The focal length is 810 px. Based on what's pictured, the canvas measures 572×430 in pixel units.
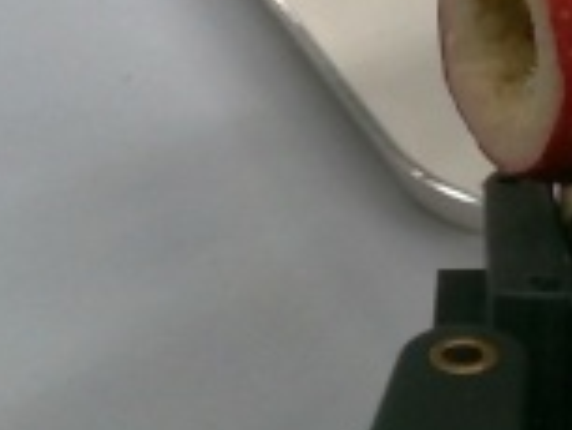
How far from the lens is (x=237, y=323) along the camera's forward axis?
0.493 ft

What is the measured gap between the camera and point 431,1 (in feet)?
0.653

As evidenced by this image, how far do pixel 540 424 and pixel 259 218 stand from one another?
96 millimetres

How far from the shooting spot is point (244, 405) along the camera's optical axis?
0.465 ft

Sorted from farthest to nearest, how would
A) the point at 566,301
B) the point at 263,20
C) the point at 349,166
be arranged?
the point at 263,20 → the point at 349,166 → the point at 566,301

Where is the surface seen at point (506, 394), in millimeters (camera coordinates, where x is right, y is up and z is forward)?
(18, -14, 64)

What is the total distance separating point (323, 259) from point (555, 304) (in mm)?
87

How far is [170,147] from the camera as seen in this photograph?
17.3 centimetres

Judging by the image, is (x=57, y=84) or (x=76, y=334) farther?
(x=57, y=84)

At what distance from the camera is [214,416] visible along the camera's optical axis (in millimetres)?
141

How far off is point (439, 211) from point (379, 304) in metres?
0.021

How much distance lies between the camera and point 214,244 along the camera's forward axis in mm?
160

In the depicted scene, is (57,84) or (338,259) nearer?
(338,259)

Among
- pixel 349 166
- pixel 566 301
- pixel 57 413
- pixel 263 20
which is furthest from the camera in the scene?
pixel 263 20

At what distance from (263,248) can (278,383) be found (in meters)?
0.027

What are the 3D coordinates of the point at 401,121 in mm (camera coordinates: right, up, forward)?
(25, 20, 176)

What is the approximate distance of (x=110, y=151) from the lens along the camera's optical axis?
173 mm

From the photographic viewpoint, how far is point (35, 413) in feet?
0.465

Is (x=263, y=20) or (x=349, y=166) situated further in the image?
(x=263, y=20)

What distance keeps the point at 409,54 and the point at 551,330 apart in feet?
0.410

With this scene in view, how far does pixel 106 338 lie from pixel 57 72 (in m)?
0.064

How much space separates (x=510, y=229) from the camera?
8.4 cm

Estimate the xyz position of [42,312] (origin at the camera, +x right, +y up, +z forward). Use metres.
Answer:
(-0.040, -0.016, 0.152)
